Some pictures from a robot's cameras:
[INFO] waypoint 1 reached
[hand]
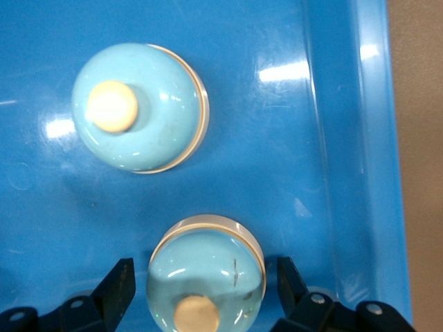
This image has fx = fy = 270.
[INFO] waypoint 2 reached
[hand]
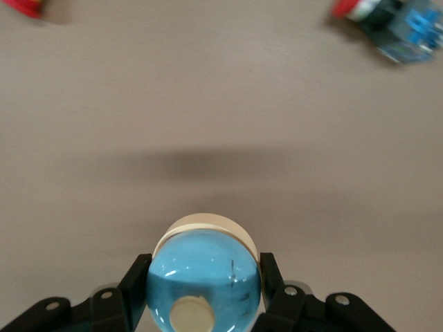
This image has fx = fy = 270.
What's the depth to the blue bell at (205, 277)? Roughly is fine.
12cm
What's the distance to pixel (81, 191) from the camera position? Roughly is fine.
28cm
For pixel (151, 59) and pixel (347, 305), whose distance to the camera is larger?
pixel (151, 59)
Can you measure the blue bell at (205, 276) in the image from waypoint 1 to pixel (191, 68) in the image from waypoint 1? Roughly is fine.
10cm
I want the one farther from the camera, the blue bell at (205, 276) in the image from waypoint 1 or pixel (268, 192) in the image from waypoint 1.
pixel (268, 192) in the image from waypoint 1
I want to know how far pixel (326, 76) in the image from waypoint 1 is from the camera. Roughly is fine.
13cm
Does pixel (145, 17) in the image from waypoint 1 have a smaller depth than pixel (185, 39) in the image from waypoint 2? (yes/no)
yes
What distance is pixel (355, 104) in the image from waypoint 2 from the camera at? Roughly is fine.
23cm
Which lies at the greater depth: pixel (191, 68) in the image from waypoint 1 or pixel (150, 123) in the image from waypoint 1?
pixel (191, 68) in the image from waypoint 1
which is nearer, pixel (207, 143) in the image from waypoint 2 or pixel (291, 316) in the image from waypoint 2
pixel (291, 316) in the image from waypoint 2
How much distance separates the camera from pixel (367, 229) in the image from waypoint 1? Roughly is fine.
12cm
